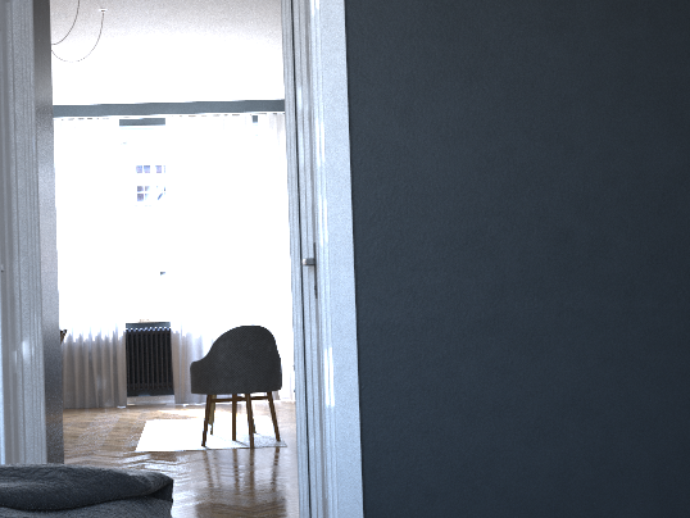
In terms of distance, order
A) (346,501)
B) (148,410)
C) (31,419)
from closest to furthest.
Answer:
(346,501), (31,419), (148,410)

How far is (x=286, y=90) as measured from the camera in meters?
4.44

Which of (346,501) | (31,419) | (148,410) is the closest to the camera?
(346,501)

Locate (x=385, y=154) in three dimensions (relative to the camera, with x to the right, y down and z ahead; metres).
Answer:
(0.12, -0.32, 3.52)

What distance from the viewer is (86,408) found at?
34.9 feet

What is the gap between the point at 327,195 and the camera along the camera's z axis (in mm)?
3459

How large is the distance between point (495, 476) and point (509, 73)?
1239mm

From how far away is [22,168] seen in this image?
425cm

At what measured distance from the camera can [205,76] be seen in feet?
33.4

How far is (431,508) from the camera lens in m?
3.49

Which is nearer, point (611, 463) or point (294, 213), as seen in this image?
point (611, 463)

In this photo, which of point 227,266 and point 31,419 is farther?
point 227,266

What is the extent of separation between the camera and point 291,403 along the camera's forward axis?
10614mm

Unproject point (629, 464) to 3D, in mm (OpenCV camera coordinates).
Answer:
(869, 634, 3580)

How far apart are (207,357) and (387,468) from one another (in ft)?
13.6

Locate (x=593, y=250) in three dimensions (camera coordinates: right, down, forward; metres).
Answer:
(0.76, -0.02, 3.59)

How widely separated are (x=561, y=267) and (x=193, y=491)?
2853mm

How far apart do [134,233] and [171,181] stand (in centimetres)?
73

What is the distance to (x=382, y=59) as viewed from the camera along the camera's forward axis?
3.53 m

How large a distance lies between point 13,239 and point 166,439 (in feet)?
13.3

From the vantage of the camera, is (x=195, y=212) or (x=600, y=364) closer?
(x=600, y=364)

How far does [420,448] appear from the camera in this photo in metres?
3.49

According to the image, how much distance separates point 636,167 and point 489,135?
47cm
